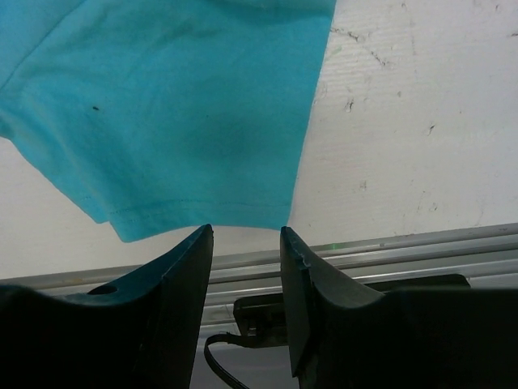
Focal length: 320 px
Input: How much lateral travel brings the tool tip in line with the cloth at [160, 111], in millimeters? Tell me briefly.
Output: Around 48 mm to the left.
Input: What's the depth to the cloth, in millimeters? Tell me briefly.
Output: It's 171 mm away.
